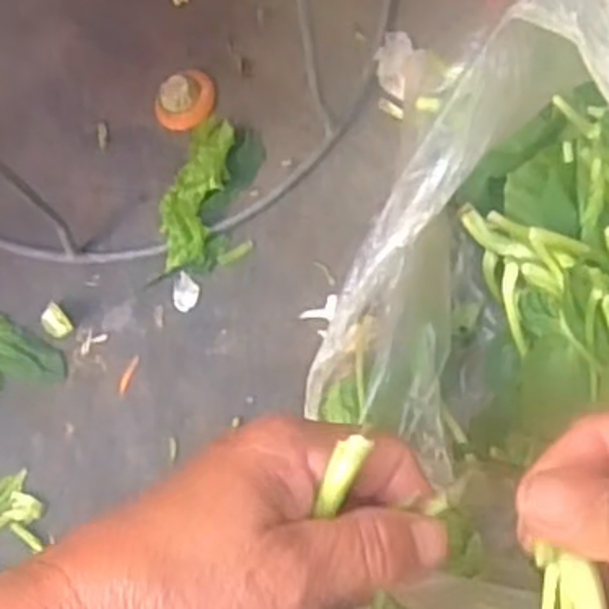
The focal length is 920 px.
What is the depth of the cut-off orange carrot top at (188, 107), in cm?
55.9
